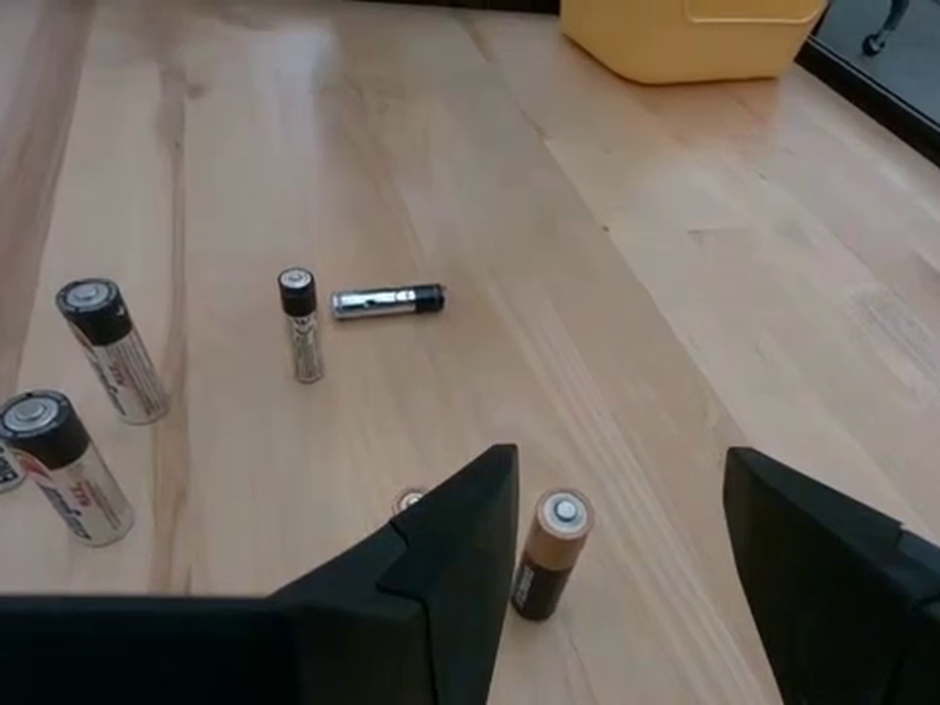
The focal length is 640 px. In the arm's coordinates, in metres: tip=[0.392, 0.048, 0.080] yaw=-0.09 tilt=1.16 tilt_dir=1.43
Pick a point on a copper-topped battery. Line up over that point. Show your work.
Copper-topped battery: at (551, 553)
Going straight down, the gripper lands at: (562, 663)
Gap right in the image ≈ -0.008 m
Gap up in the image ≈ 0.011 m
Image right, in the arm's axes = (cos(yaw), sin(yaw)) = (cos(-0.09), sin(-0.09)) = (0.996, -0.090)
Image up, in the arm's axes = (-sin(yaw), cos(yaw)) = (0.090, 0.996)
Move = gap right · image right + gap up · image up = -0.008 · (0.996, -0.090) + 0.011 · (0.090, 0.996) = (-0.007, 0.012) m
Target = tip + move = (0.392, 0.048) + (-0.007, 0.012) = (0.385, 0.060) m
Length of the move = √((-0.007)² + 0.012²) = 0.014 m
Lined up before the move (within 0.02 m)? 0.014 < 0.02, so yes
